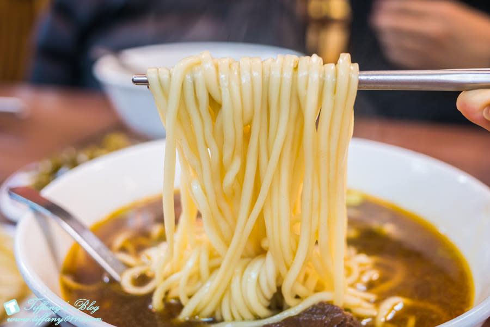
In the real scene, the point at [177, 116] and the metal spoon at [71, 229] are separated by 8.6 centimeters, point to point.
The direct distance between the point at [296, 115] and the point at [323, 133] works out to 1.5 centimeters.
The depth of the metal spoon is 34.8 centimeters.
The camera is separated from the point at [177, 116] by 31.7 centimeters.
